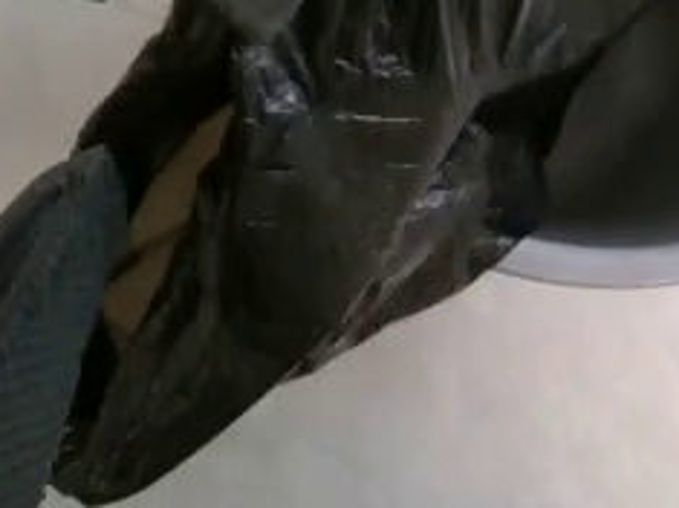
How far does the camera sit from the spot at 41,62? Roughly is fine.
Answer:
Around 48 cm.
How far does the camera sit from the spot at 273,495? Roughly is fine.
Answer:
Around 53 cm.
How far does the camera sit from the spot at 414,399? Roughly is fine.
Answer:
Around 52 cm.
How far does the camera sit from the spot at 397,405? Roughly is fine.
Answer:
Around 52 cm.
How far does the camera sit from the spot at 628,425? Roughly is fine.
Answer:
Around 52 cm.
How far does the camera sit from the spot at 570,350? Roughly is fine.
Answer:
Around 52 cm.
